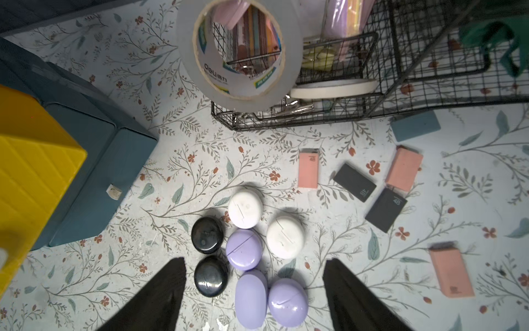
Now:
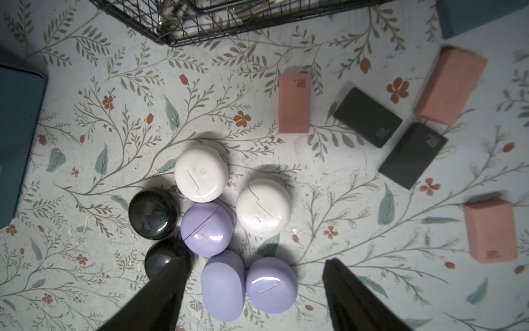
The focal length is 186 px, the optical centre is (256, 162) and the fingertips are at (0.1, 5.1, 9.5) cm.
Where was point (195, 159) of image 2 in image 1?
[243, 197]
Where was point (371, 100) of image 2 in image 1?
[356, 172]
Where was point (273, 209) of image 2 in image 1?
[293, 237]
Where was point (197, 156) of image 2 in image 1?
[245, 196]
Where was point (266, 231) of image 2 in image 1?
[286, 254]
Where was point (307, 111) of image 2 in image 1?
[316, 174]
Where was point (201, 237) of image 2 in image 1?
[240, 253]
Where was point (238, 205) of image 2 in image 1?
[268, 233]
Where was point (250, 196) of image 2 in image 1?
[277, 226]
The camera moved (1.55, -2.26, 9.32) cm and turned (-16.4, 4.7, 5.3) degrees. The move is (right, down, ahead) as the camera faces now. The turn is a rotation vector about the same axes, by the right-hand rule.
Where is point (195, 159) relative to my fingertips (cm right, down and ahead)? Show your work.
In image 1: (243, 197)
Lens distortion: small
Without the rotation = (243, 197) rotated by (16.4, -4.7, -5.3) degrees = (229, 145)
Disparity in x = 229 - 195 = 34 px
Pixels from centre = 229 - 256 = -27 px
Depth = (focal length * move right - pixels from centre * move ahead) / disparity = (186 * 1.55 - (-27) * 9.32) / 34 = (288.3 - (-251.64)) / 34 = 539.94 / 34 = 15.9 cm
Right of the camera = (x - centre x) * depth / focal length = (195 - 256) * 15.9 / 186 = -5.2 cm
Down from the camera = (y - centre y) * depth / focal length = (159 - 162) * 15.9 / 186 = -0.3 cm
From the fingertips = (right, down, depth) - fingertips = (-5.2, -0.3, 15.9) - (0.1, 5.1, 9.5) = (-5.3, -5.4, 6.4) cm
Would the fingertips close on that exact spot? no
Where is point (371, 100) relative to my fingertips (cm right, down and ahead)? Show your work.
In image 1: (356, 172)
Lens distortion: small
Without the rotation = (356, 172) rotated by (16.4, -4.7, -5.3) degrees = (338, 110)
Disparity in x = 338 - 371 = -33 px
Pixels from centre = 338 - 256 = 82 px
Depth = (focal length * move right - pixels from centre * move ahead) / disparity = (186 * 1.55 - 82 * 9.32) / (-33) = (288.3 - 764.24) / (-33) = -475.94 / (-33) = 14.4 cm
Right of the camera: about 8.9 cm
Down from the camera: about -4.5 cm
From the fingertips = (right, down, depth) - fingertips = (8.9, -4.5, 14.4) - (0.1, 5.1, 9.5) = (8.8, -9.6, 4.9) cm
Would the fingertips close on that exact spot? no
